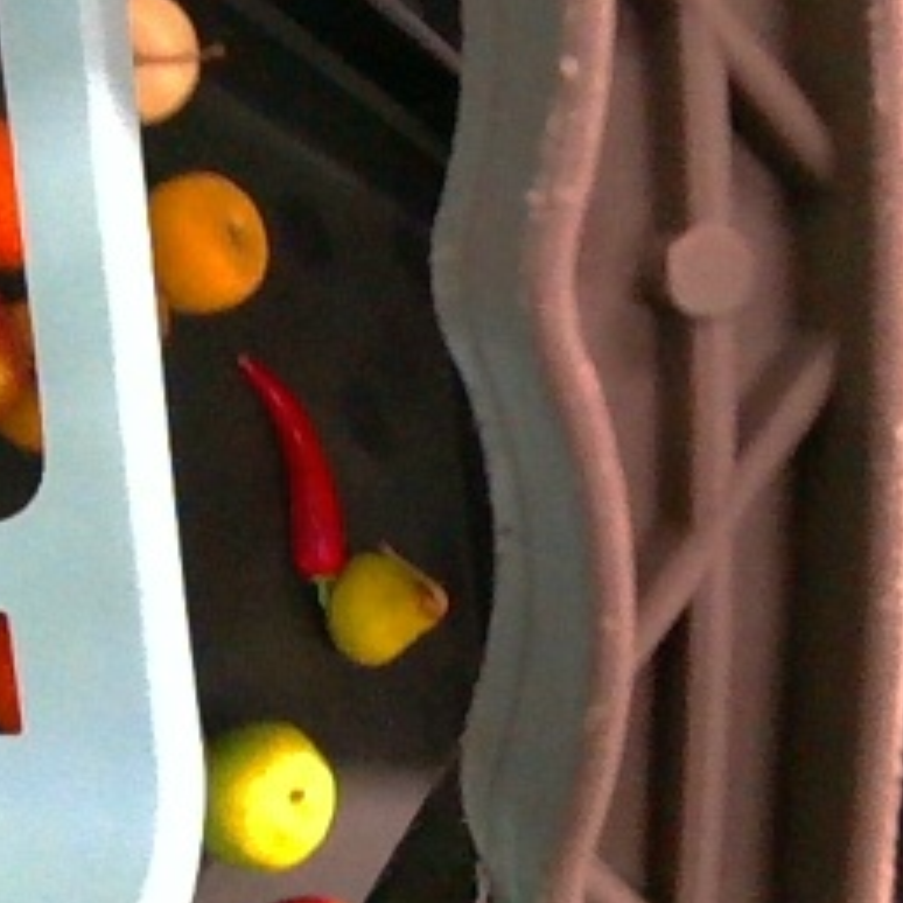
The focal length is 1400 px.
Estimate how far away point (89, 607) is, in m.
0.245
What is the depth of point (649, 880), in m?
0.065
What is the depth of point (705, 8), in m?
0.062
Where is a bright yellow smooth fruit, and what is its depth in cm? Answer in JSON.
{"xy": [271, 785], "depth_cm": 73.2}
